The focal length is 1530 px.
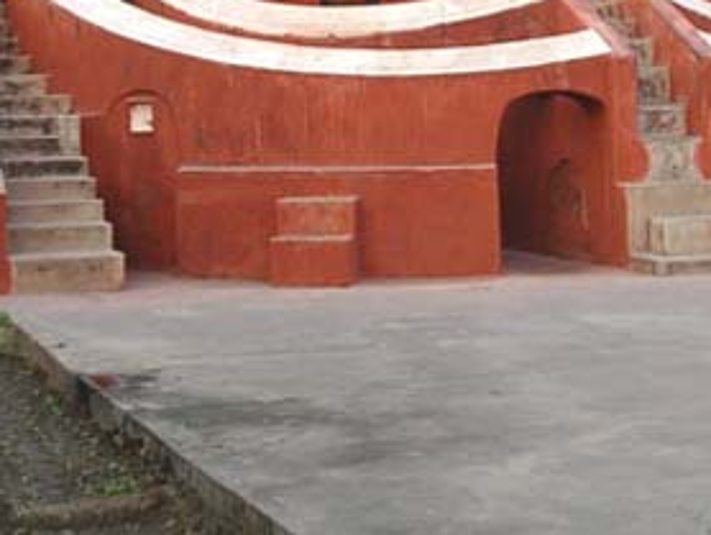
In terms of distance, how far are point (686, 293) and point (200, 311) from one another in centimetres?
278

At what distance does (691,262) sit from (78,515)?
20.5ft

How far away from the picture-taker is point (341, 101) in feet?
32.4

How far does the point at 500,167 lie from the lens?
12.4 metres

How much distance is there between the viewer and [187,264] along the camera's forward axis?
1016 centimetres

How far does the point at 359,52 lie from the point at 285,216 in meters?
1.22

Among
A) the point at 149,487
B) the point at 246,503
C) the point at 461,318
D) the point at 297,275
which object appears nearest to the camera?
the point at 246,503

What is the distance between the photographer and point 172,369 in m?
6.25

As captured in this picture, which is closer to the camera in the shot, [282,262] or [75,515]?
[75,515]

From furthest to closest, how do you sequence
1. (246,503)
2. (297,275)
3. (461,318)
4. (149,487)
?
(297,275)
(461,318)
(149,487)
(246,503)

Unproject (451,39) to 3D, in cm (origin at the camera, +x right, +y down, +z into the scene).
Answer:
(67, -159, 1066)

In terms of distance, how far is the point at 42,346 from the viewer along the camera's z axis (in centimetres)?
688

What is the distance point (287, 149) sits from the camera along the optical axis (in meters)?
9.98

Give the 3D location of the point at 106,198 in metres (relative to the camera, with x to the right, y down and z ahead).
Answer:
(-1.73, -0.48, 10.73)

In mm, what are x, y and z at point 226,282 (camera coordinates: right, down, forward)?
(-819, 92, 9849)

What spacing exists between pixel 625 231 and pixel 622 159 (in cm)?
49

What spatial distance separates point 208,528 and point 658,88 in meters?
7.22

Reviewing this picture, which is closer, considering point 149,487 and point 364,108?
point 149,487

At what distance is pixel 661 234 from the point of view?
10084mm

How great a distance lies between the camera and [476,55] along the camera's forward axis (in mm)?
10111

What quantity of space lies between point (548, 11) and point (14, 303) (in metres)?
4.31

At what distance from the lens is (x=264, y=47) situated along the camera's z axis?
1014 cm
